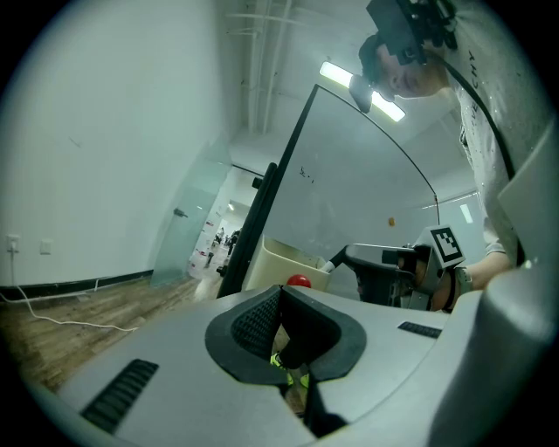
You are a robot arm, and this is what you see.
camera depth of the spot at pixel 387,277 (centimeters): 15.0
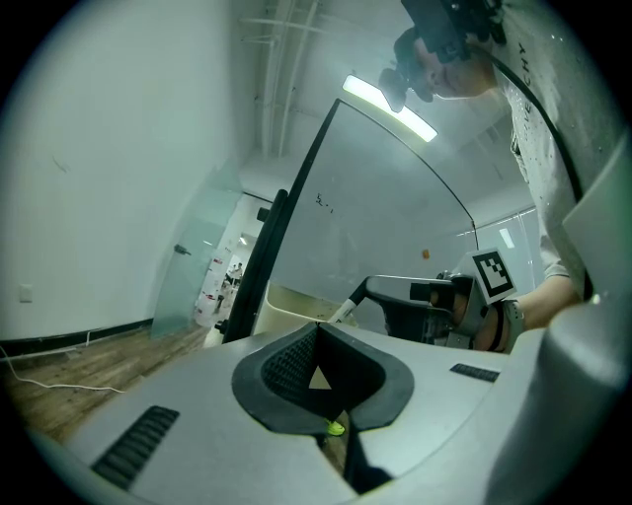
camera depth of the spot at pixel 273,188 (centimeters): 252.4
